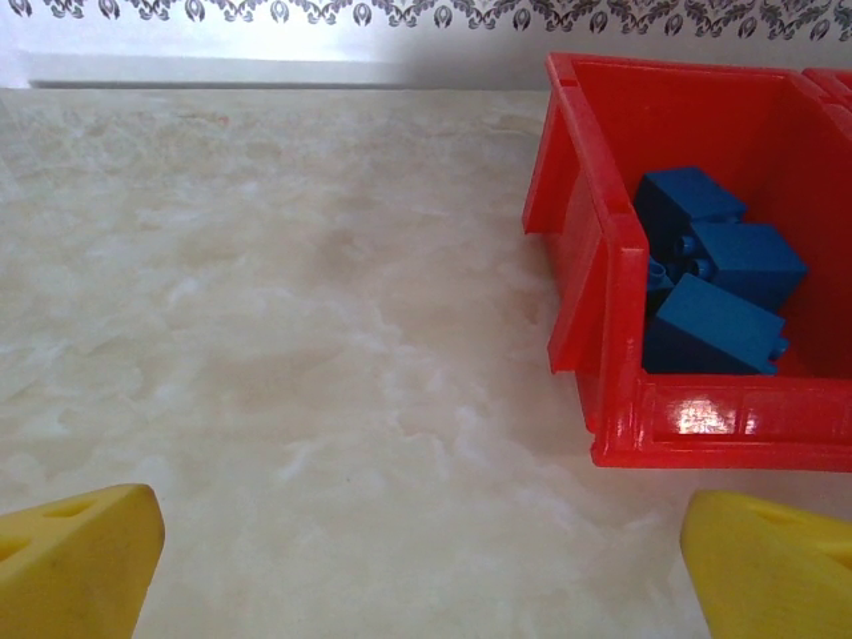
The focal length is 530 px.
Question: What move in the plane normal to the approach direction makes the tool tip face the red tray at column 762, row 129 head-on? Answer in a sentence.
Answer: Move the gripper 6.4 in to the right and 1.8 in up.

Question: How far forward, along the gripper's axis, is the blue brick at column 706, row 329 from the tips of the jaws? Tell me briefly.
Answer: About 3.8 in, forward only.

Question: In this picture, the blue brick at column 706, row 329 is left of the gripper or right? Tell me briefly.
Answer: From what I can see, right.

Question: Question for the scene: gripper goes 20 in ahead in its facing direction — is the red tray at column 762, row 129 still beyond it? (Y/N)
Answer: N

